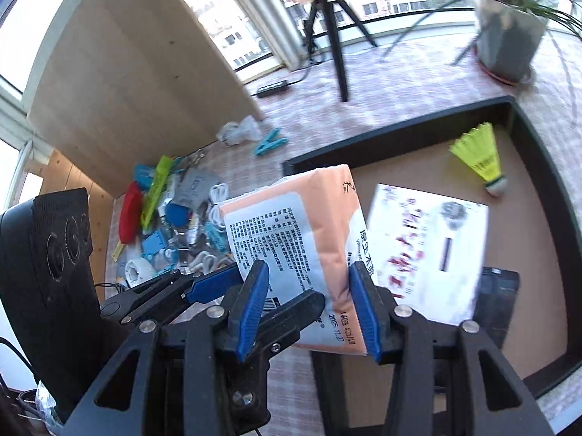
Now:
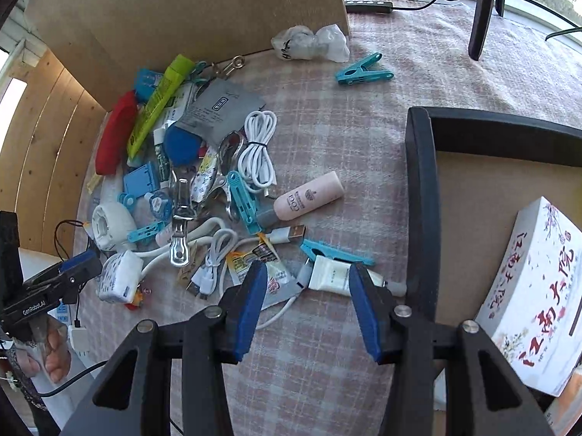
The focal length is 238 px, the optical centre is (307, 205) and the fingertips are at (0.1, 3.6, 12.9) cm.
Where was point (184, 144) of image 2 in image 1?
[178, 213]
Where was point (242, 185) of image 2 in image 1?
[213, 229]
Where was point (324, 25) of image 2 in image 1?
[243, 118]
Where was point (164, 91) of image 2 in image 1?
[159, 181]
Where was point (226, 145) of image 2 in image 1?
[203, 209]
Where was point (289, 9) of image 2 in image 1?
[220, 111]
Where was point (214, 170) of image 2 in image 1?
[198, 225]
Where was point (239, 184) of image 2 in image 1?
[212, 228]
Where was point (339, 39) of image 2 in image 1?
[253, 125]
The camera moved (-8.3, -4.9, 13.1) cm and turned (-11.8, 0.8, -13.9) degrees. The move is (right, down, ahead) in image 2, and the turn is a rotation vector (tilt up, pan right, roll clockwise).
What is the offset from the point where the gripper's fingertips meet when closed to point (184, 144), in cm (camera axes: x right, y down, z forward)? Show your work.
Match in image 1: (178, 213)
Lens distortion: too large to triangulate
Depth ≈ 22.4 cm
Right of the camera ≈ -13.2 cm
Down from the camera ≈ -6.5 cm
From the fingertips = (right, down, depth) - fingertips = (-13.2, -6.5, 22.4) - (0.1, 3.6, 12.9) = (-13.3, -10.1, 9.5) cm
Would the fingertips close on that exact spot? no
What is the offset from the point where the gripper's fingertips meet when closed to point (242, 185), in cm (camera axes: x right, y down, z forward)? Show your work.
Match in image 1: (213, 229)
Lens distortion: too large to triangulate
Depth ≈ 18.8 cm
Right of the camera ≈ -5.3 cm
Down from the camera ≈ -1.6 cm
From the fingertips = (right, down, depth) - fingertips = (-5.3, -1.6, 18.8) - (0.1, 3.6, 12.9) = (-5.4, -5.2, 5.9) cm
Would the fingertips close on that exact spot? no
